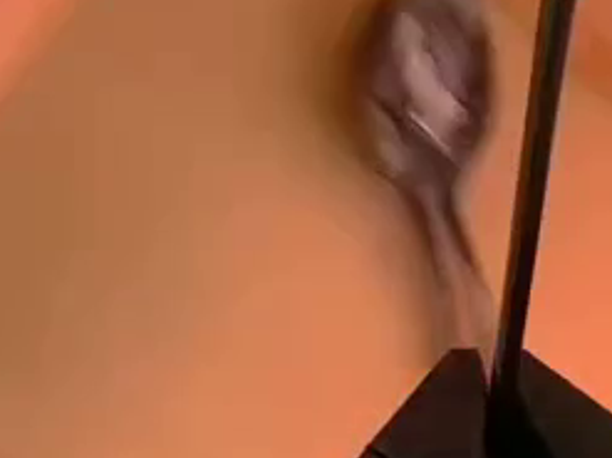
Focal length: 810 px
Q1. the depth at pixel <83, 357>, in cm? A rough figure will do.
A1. 19 cm

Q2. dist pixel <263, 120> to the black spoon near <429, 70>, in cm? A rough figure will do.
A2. 4 cm

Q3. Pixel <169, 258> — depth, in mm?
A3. 192 mm

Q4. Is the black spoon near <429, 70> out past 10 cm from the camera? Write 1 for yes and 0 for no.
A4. 1

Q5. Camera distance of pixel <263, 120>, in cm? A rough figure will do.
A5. 19 cm

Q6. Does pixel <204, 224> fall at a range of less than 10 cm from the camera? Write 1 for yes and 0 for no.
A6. 0

